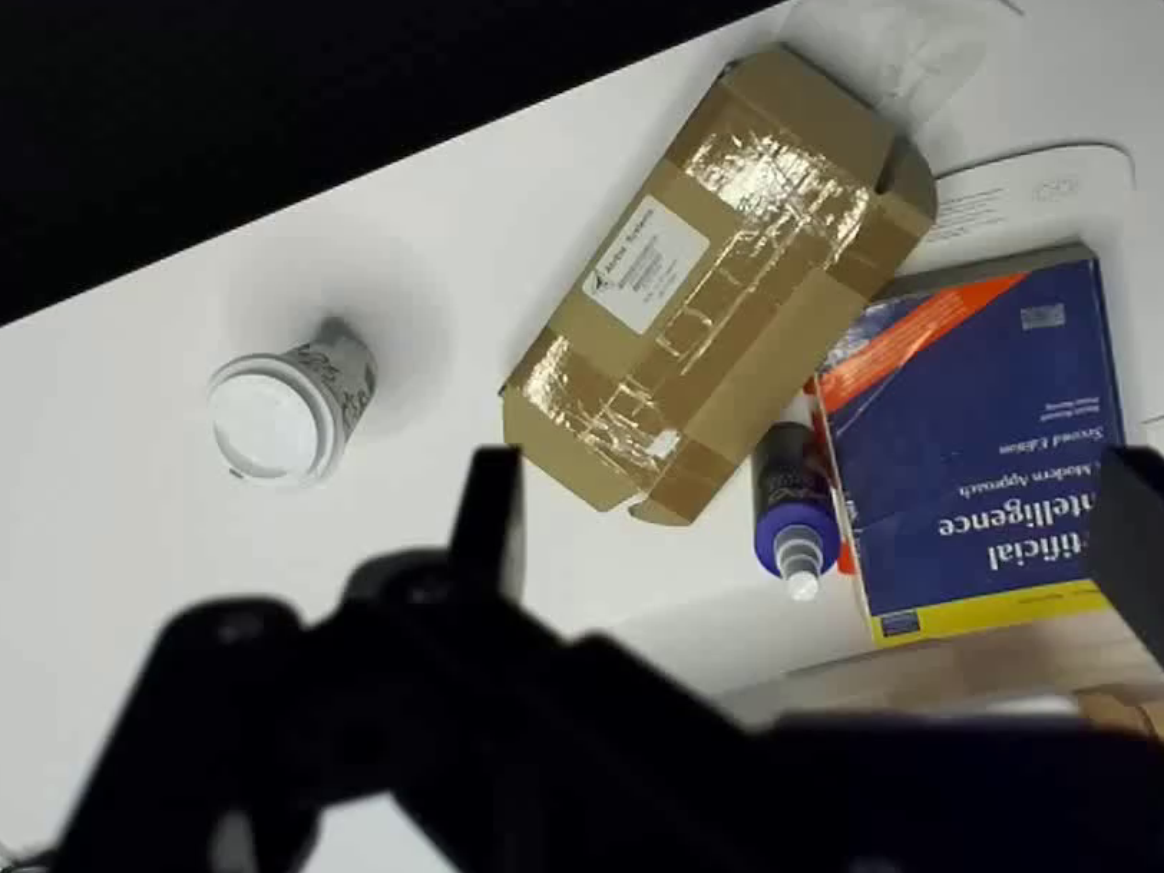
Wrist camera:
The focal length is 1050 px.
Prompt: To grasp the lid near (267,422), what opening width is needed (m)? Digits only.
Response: 0.070

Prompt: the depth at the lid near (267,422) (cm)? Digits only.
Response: 65.2

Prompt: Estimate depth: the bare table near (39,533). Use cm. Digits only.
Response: 84.0

